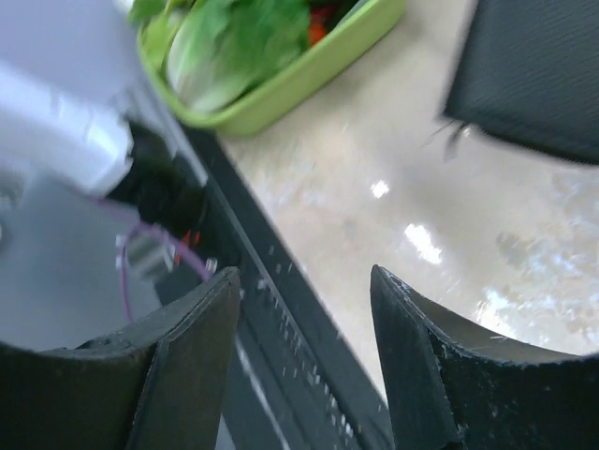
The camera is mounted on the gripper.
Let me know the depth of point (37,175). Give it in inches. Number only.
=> 24.1
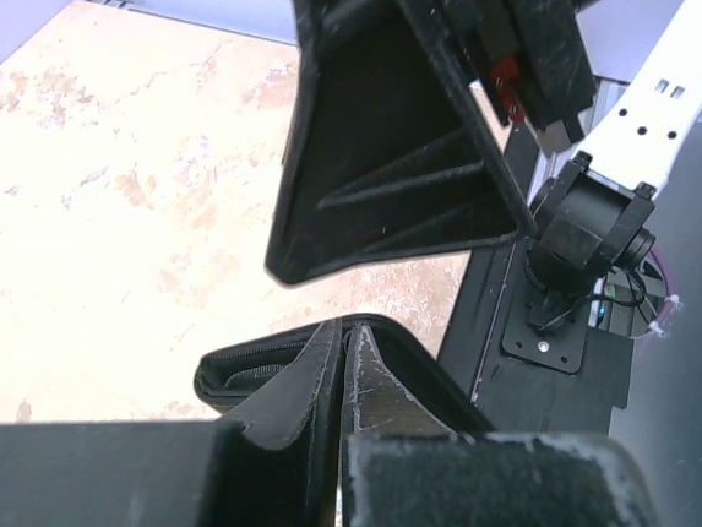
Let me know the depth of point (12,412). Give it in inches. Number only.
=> 17.4
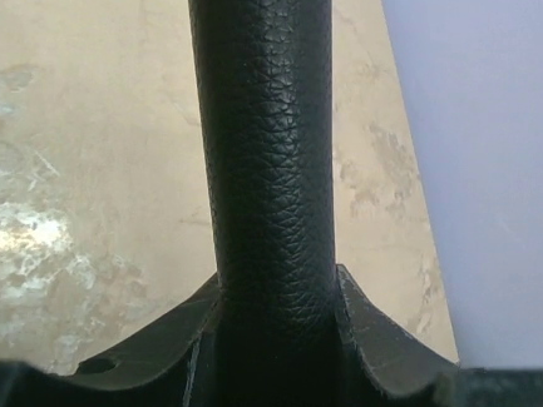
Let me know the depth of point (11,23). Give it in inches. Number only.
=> 11.7
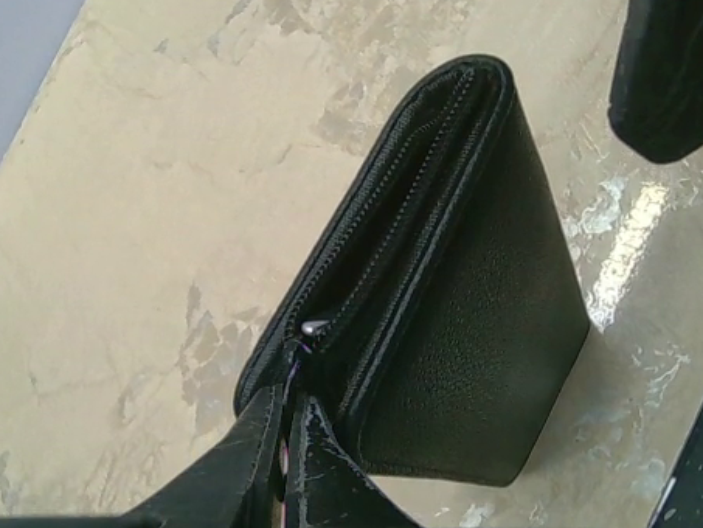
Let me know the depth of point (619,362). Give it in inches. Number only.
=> 12.2
